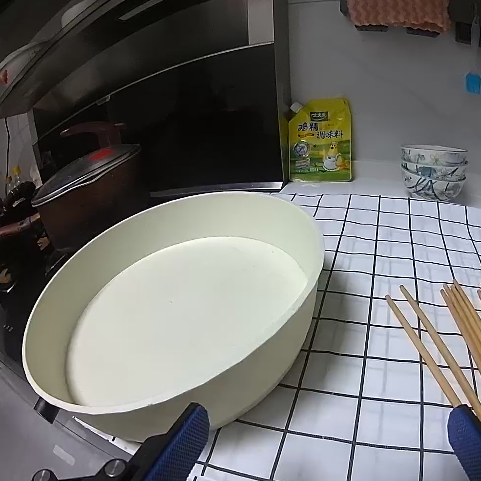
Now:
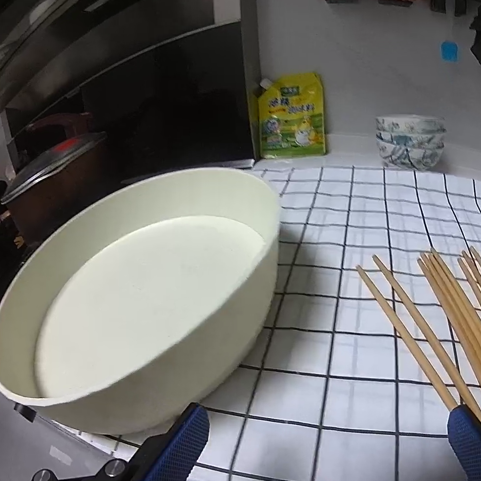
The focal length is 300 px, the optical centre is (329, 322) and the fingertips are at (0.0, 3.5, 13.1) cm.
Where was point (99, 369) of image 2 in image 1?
[136, 380]
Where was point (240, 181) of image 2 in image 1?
[280, 209]
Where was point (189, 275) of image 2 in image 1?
[228, 295]
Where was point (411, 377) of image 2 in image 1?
[434, 400]
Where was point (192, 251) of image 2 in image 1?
[229, 272]
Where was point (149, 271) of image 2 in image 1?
[187, 288]
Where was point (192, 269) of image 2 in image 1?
[231, 290]
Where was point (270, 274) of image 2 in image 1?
[312, 302]
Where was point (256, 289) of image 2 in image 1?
[301, 317]
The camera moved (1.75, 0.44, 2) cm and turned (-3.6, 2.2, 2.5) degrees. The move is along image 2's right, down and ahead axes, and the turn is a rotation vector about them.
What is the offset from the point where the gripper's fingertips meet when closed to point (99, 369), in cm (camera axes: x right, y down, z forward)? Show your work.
Same point in image 1: (136, 380)
Lens distortion: too large to triangulate
Depth ≈ 17.2 cm
Right of the camera ≈ -17.1 cm
Down from the camera ≈ 3.5 cm
Offset = (right, down, depth) − fingertips = (-17.1, 3.5, 17.2) − (0.0, 3.5, 13.1) = (-17.1, 0.0, 4.1) cm
Between the fingers? no
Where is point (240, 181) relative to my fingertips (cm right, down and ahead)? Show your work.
Same point in image 1: (280, 209)
Lens distortion: too large to triangulate
Depth ≈ 25.9 cm
Right of the camera ≈ -8.6 cm
Down from the camera ≈ -13.6 cm
Offset = (right, down, depth) − fingertips = (-8.6, -13.6, 25.9) − (0.0, 3.5, 13.1) = (-8.6, -17.1, 12.8) cm
Between the fingers? no
